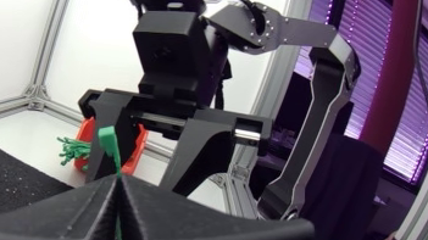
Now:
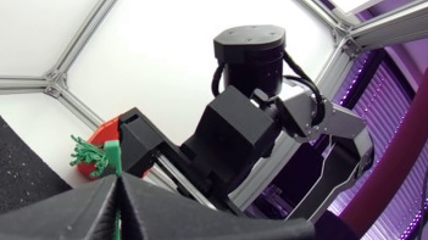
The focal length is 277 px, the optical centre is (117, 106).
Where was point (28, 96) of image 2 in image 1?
[13, 117]
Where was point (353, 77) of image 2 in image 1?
[324, 0]
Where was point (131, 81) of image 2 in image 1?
[106, 71]
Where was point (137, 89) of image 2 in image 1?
[115, 77]
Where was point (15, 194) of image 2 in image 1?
[17, 208]
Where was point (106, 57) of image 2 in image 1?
[76, 57]
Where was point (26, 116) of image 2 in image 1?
[14, 135]
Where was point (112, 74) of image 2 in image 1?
[87, 71]
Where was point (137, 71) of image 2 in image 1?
[109, 60]
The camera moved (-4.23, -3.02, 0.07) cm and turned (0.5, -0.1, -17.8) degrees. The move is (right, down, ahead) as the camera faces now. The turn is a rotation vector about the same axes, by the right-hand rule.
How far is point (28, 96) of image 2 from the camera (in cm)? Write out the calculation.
Match in image 1: (13, 117)
Lens distortion: too large to triangulate
Depth by eye ≈ 79.9 cm
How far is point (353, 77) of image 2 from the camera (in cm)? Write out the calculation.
Match in image 1: (324, 0)
Lens distortion: too large to triangulate
Depth by eye ≈ 189.4 cm
